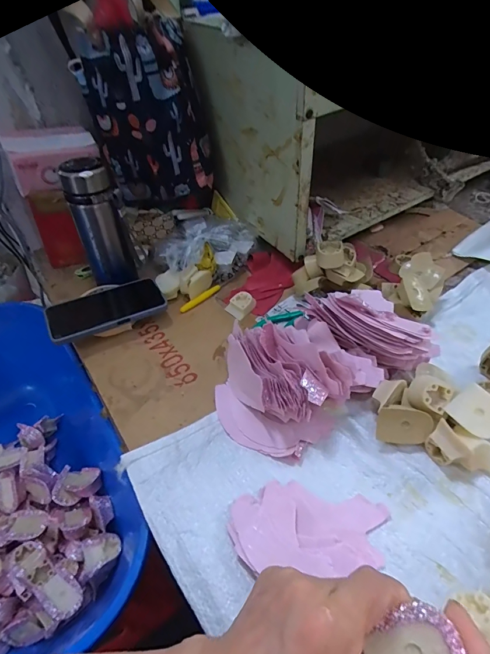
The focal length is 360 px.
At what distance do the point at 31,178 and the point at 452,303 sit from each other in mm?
662

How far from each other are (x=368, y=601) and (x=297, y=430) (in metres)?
0.24

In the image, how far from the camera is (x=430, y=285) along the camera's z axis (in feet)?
1.67

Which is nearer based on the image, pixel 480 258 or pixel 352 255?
pixel 352 255

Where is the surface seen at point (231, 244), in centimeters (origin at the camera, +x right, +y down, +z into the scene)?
(-2.2, -13.8, 61.0)

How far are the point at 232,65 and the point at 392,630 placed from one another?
0.60 metres

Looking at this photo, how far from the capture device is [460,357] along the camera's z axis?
0.47 m

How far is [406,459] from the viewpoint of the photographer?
0.39 m

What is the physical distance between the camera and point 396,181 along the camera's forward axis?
0.71m

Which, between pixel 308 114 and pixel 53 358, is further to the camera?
pixel 53 358

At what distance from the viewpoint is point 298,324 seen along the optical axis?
0.50m

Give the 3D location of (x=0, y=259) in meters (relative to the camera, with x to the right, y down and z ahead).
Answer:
(-0.891, -0.245, 1.316)

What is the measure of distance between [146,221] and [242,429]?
1.362 ft

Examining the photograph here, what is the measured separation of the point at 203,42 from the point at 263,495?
1.959 feet

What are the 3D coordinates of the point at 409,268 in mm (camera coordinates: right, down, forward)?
(242, -86, 533)

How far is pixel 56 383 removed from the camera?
2.442ft

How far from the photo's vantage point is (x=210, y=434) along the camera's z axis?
422mm

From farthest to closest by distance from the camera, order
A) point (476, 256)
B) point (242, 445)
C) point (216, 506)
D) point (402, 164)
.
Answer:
point (402, 164)
point (476, 256)
point (242, 445)
point (216, 506)

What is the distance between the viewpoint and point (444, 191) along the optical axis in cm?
66.9

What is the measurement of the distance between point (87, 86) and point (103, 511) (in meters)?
0.59

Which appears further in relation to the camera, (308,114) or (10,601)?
(10,601)

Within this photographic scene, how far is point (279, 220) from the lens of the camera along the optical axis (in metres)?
0.57

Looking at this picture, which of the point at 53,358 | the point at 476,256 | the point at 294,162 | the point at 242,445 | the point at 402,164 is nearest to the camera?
the point at 242,445
